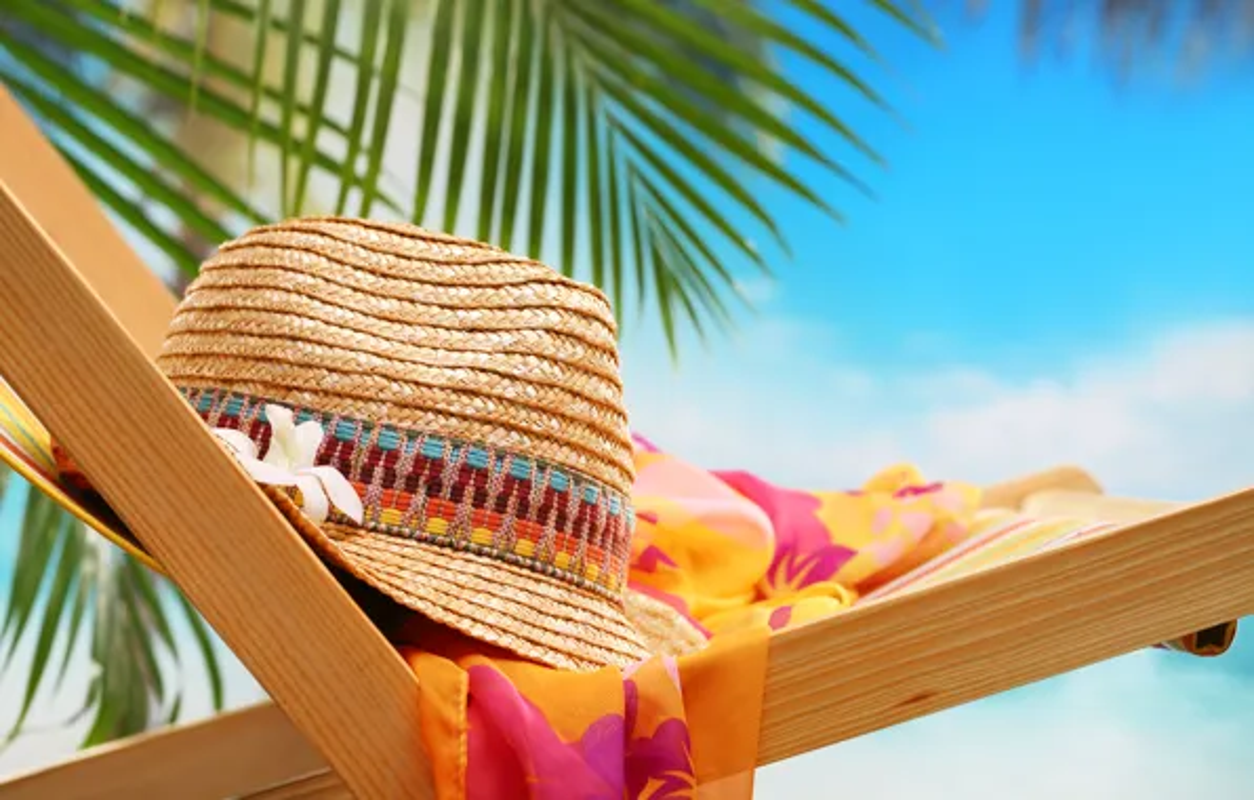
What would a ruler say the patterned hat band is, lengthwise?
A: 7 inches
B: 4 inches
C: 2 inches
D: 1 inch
A: 7 inches
